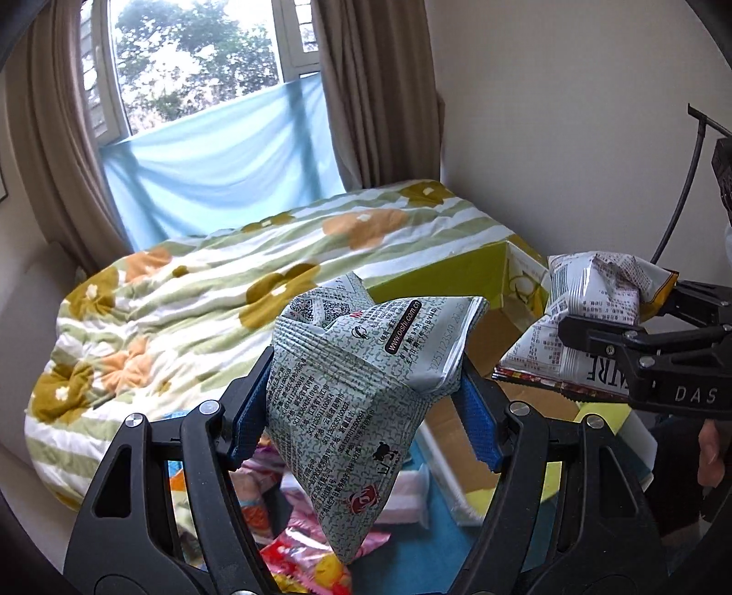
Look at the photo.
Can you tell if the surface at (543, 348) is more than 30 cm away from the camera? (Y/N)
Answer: N
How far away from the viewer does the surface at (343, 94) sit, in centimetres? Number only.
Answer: 111.8
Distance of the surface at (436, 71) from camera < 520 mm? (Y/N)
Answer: N
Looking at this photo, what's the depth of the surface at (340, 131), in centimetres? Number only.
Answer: 121.8
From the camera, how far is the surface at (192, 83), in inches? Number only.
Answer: 37.8
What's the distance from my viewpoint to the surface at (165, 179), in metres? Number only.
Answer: 1.107
